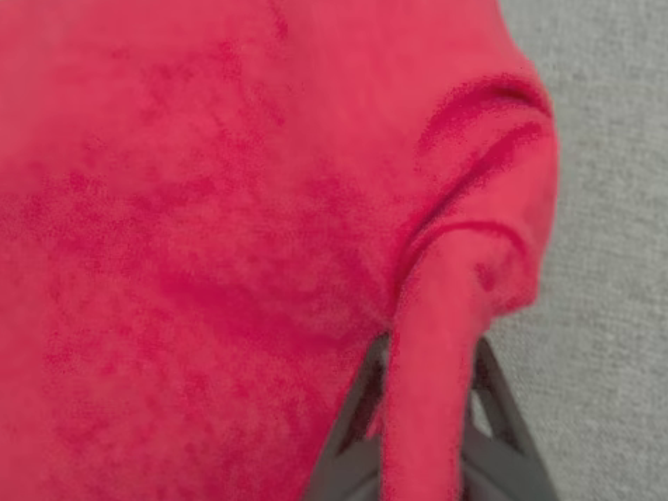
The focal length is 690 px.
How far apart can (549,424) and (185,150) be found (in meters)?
0.095

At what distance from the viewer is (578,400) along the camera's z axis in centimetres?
14.9

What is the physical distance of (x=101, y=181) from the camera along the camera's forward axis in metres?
0.140

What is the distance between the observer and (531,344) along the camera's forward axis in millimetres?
154

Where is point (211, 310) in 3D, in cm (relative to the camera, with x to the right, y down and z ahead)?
(-2.3, 1.2, 13.4)

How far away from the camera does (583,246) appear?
0.162 m

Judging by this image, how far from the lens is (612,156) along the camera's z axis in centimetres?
17.0

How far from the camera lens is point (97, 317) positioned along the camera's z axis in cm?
14.3

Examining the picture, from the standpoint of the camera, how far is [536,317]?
156mm

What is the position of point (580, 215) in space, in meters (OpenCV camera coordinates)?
(0.059, -0.008, 0.165)

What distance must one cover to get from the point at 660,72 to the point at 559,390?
9.1 centimetres

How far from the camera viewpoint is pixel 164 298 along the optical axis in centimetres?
14.2

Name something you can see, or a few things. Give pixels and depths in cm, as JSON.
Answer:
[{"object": "garment", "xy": [62, 323], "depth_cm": 14.2}]
